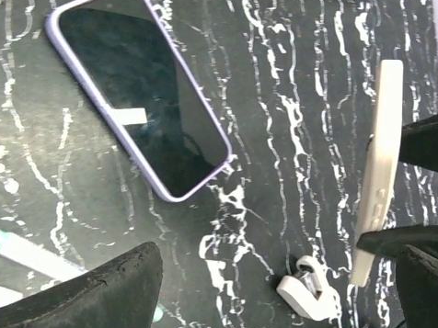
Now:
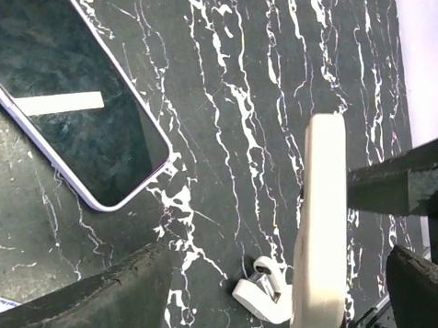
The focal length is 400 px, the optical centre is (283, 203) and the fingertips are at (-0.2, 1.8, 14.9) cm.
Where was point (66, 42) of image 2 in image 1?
[150, 53]
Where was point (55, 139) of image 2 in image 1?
[136, 135]
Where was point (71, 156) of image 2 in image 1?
[148, 151]
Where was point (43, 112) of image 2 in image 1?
[128, 112]
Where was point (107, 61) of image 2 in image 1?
[181, 70]
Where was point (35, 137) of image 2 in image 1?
[120, 133]
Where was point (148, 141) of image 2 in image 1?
[211, 142]
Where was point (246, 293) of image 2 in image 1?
[290, 289]
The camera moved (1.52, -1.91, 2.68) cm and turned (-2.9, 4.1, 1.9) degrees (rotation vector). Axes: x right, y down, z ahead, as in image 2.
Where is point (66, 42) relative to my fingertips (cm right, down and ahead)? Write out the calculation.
In image 1: (150, 53)
Lens distortion: small
Without the rotation = (150, 53) rotated by (2.9, -4.1, -1.9) degrees = (109, 30)
Shift in x = 109 - 66 = 43 px
Pixels from centre = 109 - 283 = -174 px
Depth = (focal length × move right - pixels from centre × move ahead) / shift = (400 × 1.52 - (-174) × 2.68) / 43 = (608 - (-466.32)) / 43 = 1074.32 / 43 = 25.0 cm
Right of the camera ≈ -13.8 cm
Down from the camera ≈ -10.2 cm
From the fingertips = (right, down, depth) - fingertips = (-13.8, -10.2, 25.0) - (-0.2, 1.8, 14.9) = (-13.6, -12.0, 10.1) cm
Between the fingers? no
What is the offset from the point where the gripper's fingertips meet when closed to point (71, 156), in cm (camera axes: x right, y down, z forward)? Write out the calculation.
In image 1: (148, 151)
Lens distortion: small
Without the rotation = (148, 151) rotated by (2.9, -4.1, -1.9) degrees = (112, 134)
Shift in x = 112 - 71 = 41 px
Pixels from centre = 112 - 283 = -171 px
Depth = (focal length × move right - pixels from centre × move ahead) / shift = (400 × 1.52 - (-171) × 2.68) / 41 = (608 - (-458.28)) / 41 = 1066.28 / 41 = 26.0 cm
Right of the camera ≈ -13.9 cm
Down from the camera ≈ -3.1 cm
From the fingertips = (right, down, depth) - fingertips = (-13.9, -3.1, 26.0) - (-0.2, 1.8, 14.9) = (-13.7, -4.9, 11.1) cm
Between the fingers? no
